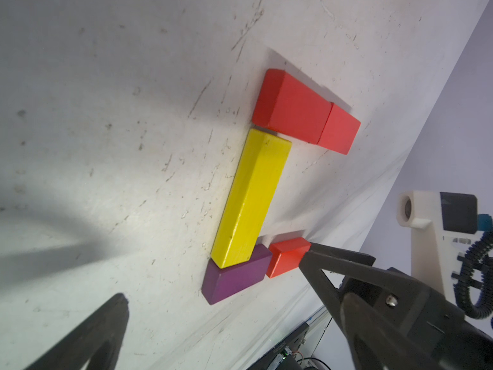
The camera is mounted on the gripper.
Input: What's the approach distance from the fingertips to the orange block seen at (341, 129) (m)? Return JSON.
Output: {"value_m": 0.108}
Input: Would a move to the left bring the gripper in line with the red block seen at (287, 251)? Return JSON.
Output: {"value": false}
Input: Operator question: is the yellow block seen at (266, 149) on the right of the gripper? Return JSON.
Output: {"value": true}
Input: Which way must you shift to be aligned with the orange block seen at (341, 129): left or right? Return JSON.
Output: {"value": "right"}
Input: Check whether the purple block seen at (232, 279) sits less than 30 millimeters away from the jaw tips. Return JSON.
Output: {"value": false}
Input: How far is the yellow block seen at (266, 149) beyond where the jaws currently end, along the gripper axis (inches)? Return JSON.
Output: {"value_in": 2.3}
